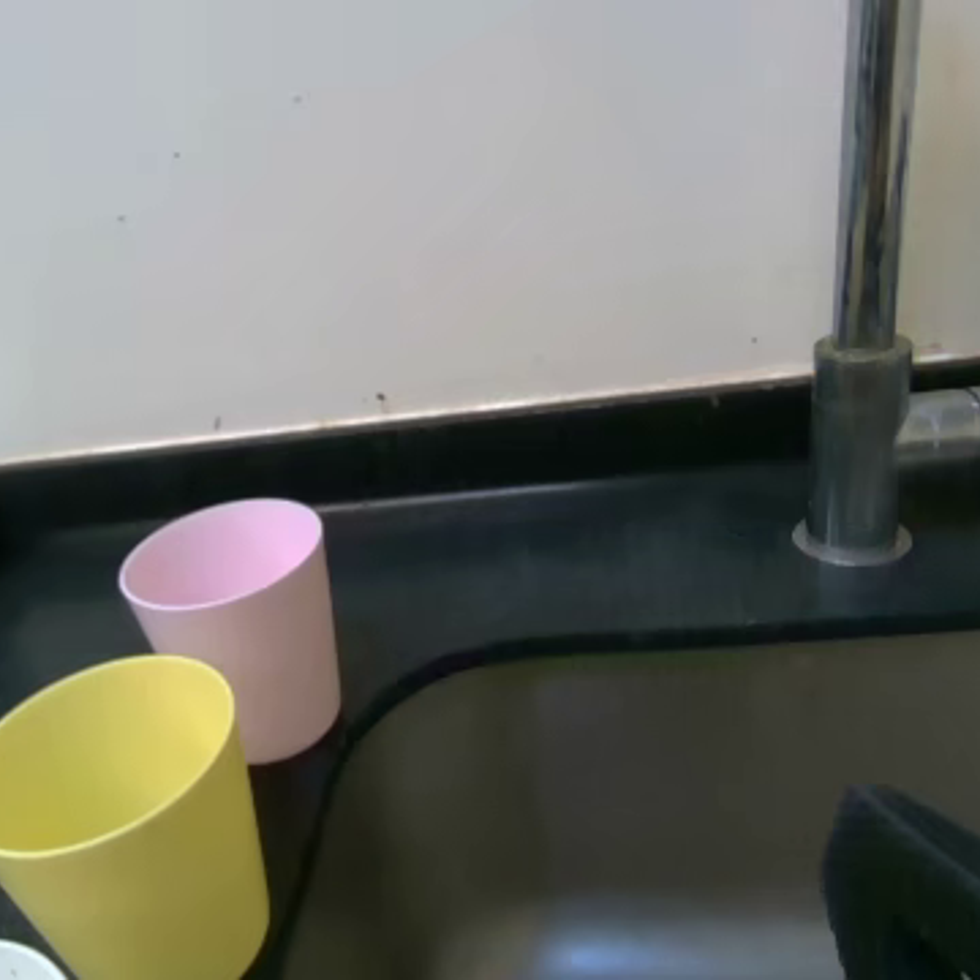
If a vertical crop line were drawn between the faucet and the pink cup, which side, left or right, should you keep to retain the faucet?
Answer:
Right.
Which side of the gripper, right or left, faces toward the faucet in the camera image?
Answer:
Right.
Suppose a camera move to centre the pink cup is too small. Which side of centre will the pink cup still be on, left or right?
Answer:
Left.
